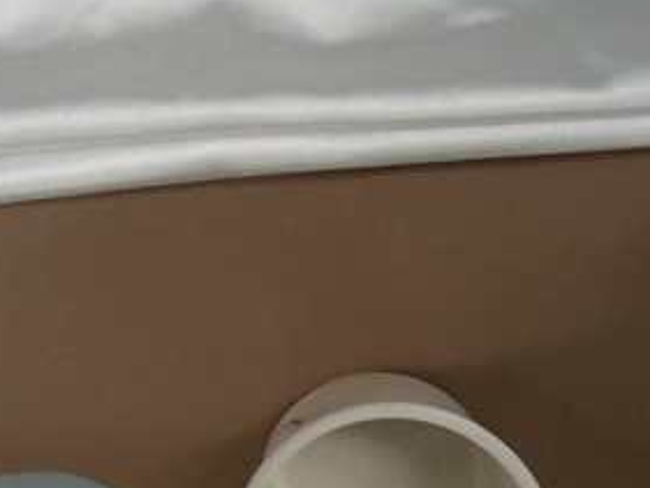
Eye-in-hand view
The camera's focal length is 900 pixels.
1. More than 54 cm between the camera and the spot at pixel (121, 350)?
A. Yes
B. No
B.
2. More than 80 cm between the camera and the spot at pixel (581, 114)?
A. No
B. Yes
A.
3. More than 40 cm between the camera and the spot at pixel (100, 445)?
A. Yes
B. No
B.
